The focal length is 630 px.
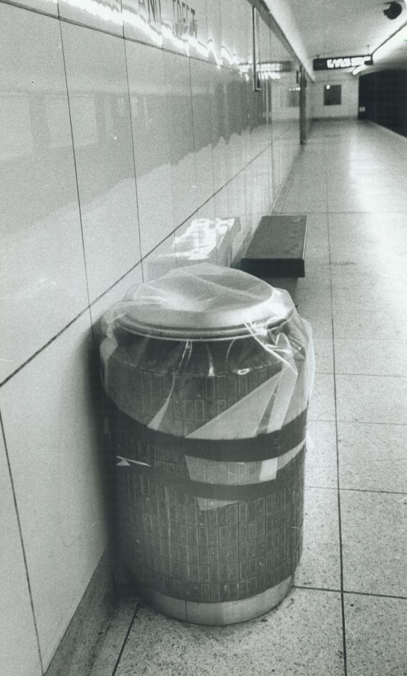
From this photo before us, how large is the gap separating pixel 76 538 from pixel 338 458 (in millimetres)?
1424

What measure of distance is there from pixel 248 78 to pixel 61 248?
4.37m

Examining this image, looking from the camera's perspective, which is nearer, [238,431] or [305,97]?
[238,431]

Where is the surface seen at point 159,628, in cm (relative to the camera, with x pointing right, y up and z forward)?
(-14, -90, 197)

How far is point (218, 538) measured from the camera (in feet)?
5.92

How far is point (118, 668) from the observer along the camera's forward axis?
71.9 inches

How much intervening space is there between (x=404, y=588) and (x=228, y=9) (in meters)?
3.70

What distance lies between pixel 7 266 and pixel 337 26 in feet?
45.5

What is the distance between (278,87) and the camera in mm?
9305

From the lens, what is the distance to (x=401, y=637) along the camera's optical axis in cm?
189

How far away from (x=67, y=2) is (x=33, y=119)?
1.39 feet

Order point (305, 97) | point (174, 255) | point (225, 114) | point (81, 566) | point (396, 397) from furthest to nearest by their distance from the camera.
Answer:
point (305, 97) > point (225, 114) > point (396, 397) > point (174, 255) > point (81, 566)

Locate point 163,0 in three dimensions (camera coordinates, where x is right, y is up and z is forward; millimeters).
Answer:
(-163, 1365, 2551)

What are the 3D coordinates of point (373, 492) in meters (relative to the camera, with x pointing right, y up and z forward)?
(0.70, -0.63, 2.58)

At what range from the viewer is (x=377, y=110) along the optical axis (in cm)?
3791

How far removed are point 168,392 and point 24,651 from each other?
70cm

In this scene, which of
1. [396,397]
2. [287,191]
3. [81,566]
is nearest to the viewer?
[81,566]

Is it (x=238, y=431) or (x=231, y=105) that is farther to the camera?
(x=231, y=105)

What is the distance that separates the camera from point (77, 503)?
179 cm

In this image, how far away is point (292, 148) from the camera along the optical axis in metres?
13.9

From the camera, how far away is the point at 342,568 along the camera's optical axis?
219cm

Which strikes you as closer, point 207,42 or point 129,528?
point 129,528

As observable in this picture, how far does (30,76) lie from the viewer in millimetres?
1445
